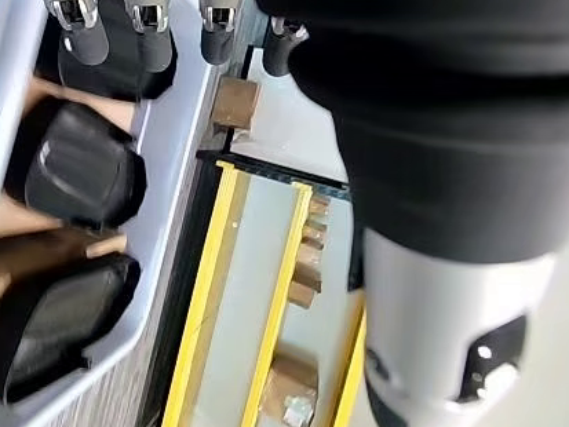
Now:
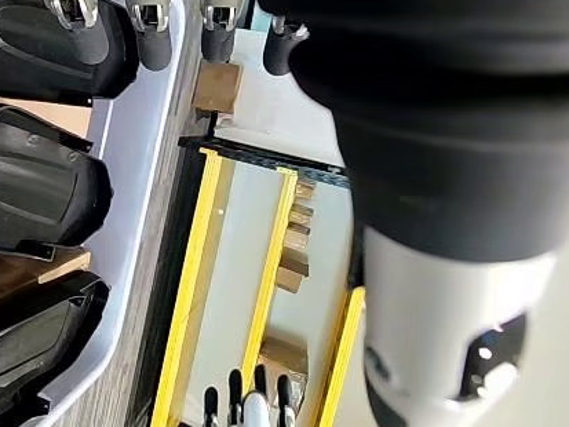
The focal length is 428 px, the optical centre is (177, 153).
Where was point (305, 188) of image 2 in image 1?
[319, 203]
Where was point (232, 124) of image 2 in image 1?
[248, 139]
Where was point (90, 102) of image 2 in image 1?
[134, 102]
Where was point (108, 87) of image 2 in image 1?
[148, 91]
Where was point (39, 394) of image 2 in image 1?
[82, 354]
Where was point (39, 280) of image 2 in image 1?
[86, 253]
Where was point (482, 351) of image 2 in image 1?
on the gripper
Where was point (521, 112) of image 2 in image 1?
on the gripper
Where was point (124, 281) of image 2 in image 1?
[155, 265]
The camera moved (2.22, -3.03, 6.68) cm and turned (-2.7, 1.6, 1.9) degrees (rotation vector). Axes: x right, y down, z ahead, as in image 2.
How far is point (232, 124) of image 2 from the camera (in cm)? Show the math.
In image 1: (248, 139)
Lens distortion: small
Without the rotation = (248, 139) rotated by (2.7, -1.6, -1.9) degrees = (235, 117)
Shift in y = 117 - 124 = -7 px, too small to triangulate
Depth by eye ≈ 171.0 cm
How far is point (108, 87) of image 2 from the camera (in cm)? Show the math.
In image 1: (148, 91)
Lens distortion: small
Without the rotation = (148, 91) rotated by (2.7, -1.6, -1.9) degrees = (133, 71)
Shift in x = 133 - 108 = 25 px
Pixels from centre = 133 - 177 = -44 px
Depth = (focal length · move right - pixels from centre · move ahead) / shift = (428 · 2.22 - (-44) · 6.68) / 25 = (950.16 - (-293.92)) / 25 = 1244.08 / 25 = 49.8 cm
